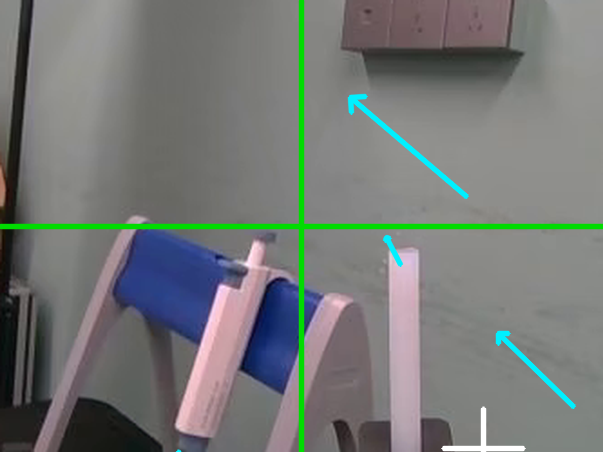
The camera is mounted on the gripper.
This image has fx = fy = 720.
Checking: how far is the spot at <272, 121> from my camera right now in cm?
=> 108
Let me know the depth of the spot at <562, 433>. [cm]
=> 73
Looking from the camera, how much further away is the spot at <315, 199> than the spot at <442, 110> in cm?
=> 17
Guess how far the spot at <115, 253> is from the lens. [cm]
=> 66
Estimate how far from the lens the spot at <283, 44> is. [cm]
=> 106
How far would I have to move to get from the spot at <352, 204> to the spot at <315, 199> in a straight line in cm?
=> 7
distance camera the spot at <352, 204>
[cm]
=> 96
